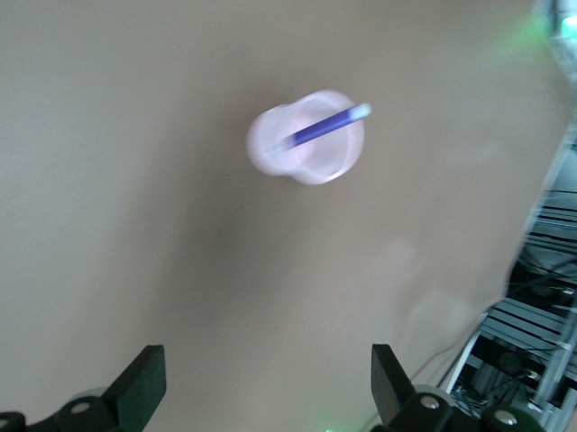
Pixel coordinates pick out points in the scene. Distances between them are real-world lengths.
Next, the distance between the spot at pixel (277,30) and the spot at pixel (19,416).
435 mm

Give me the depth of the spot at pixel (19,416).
100 mm

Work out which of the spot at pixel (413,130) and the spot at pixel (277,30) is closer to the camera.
The spot at pixel (277,30)

